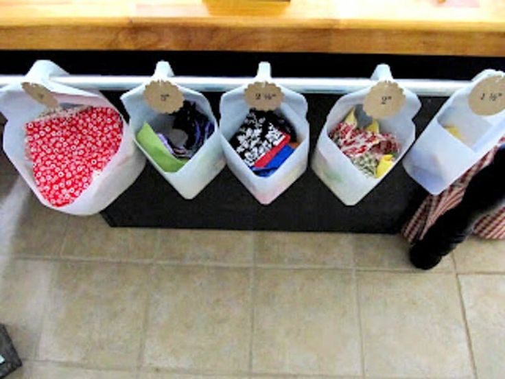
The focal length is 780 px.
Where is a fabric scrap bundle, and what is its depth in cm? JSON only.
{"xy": [176, 138], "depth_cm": 124.5}
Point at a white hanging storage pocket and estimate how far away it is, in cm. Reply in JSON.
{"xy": [265, 136], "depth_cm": 119.3}
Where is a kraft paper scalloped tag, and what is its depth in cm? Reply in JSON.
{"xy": [384, 100], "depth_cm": 108.6}
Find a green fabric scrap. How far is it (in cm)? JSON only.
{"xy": [158, 150], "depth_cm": 120.2}
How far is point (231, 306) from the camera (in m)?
1.601
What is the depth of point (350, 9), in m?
1.095
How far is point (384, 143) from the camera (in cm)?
120.1
